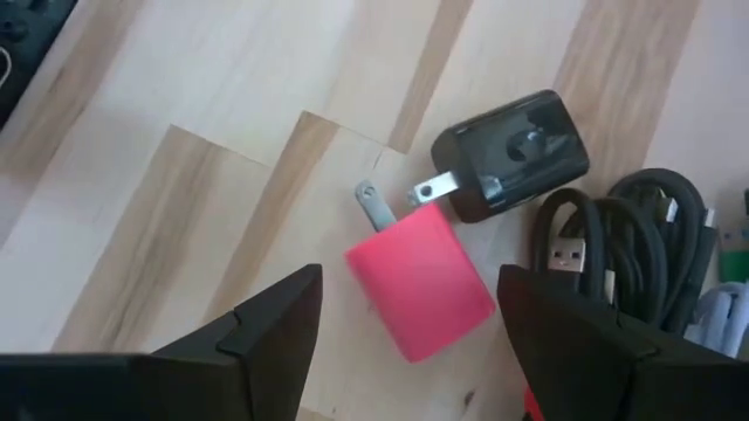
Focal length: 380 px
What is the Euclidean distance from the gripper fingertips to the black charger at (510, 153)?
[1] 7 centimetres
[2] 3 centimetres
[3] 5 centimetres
3
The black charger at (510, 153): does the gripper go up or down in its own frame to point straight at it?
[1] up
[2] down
1
